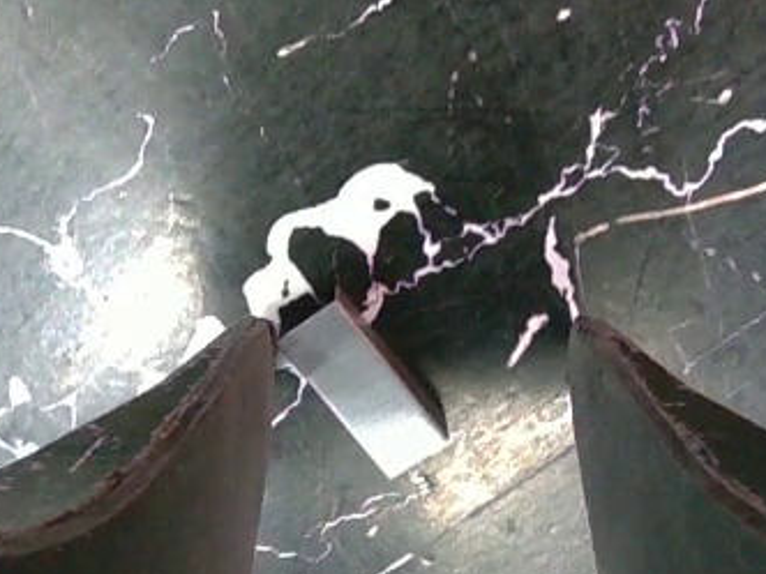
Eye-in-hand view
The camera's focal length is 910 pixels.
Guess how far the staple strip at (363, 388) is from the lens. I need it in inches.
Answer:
6 inches
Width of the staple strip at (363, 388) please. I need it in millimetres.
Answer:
14 millimetres
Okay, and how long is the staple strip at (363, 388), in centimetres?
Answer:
3 centimetres
